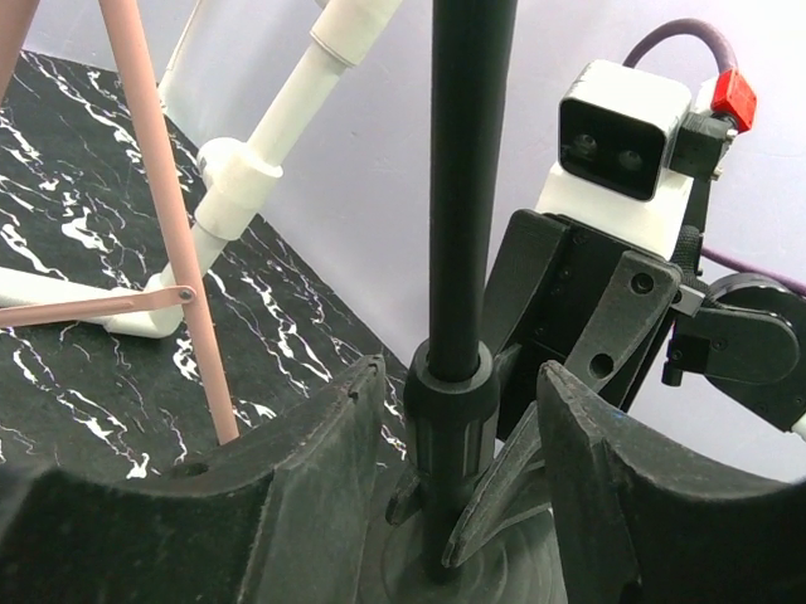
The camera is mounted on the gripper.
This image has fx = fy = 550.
(1) Moving straight at a fixed speed, which of the thin pink tripod leg at (168, 198) or the black pole at (464, 144) would take the camera more seconds to touch?
a. the black pole
b. the thin pink tripod leg
Solution: b
(2) Would it be a mistake to say the black pole at (464, 144) is farther from the camera than the thin pink tripod leg at (168, 198)?
a. yes
b. no
Solution: a
(3) To push the black pole at (464, 144) away from the thin pink tripod leg at (168, 198), which side of the black pole at (464, 144) does my hand go on, right or left, from the camera's view?
a. right
b. left
Solution: b
(4) Would it be a mistake to describe the thin pink tripod leg at (168, 198) as being to the left of the black pole at (464, 144) in this photo?
a. no
b. yes
Solution: a
